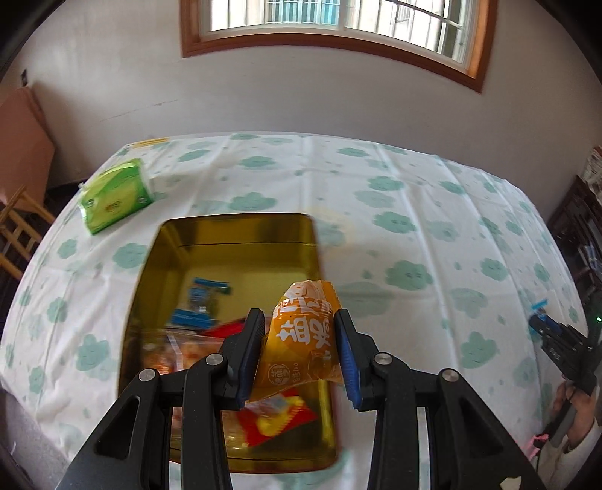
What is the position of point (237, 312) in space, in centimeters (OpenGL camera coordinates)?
(-6.4, -5.7, -22.8)

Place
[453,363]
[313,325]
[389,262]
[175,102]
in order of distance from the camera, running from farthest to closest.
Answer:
[175,102] → [389,262] → [453,363] → [313,325]

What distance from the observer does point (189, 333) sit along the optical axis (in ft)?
0.604

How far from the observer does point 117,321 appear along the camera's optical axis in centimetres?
20.4

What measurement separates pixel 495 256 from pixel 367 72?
3.267 ft

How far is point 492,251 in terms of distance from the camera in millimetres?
300

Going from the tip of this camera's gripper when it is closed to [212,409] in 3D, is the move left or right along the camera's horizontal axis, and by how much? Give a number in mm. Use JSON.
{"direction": "left", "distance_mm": 24}

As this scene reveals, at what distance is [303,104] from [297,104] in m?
0.033

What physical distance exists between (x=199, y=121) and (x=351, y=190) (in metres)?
1.106

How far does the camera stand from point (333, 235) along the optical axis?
0.976 ft

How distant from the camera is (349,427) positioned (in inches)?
6.36

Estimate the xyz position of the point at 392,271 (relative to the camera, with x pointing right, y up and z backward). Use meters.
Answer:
(0.112, -0.018, -0.267)

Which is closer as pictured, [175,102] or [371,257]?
[371,257]

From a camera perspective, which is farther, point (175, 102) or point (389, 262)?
point (175, 102)

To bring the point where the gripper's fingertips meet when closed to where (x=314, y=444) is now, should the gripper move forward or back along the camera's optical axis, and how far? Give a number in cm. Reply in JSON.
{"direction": "forward", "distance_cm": 2.1}

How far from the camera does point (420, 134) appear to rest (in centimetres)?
100.2

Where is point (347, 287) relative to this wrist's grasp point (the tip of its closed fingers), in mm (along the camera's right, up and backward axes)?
(52, 0, -120)

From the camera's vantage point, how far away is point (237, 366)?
0.234 feet

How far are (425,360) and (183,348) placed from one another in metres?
0.228

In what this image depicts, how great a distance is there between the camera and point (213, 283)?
0.236m

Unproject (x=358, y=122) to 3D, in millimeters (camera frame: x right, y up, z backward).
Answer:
(297, 673, -1006)

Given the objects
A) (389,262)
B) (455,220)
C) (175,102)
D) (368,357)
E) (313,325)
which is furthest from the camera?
(175,102)

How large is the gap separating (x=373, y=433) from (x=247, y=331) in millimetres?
169

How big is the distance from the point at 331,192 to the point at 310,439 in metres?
0.328

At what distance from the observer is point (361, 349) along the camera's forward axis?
0.078m

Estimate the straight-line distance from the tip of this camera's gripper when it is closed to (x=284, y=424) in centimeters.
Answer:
9.4

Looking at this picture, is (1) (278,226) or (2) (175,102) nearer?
(1) (278,226)
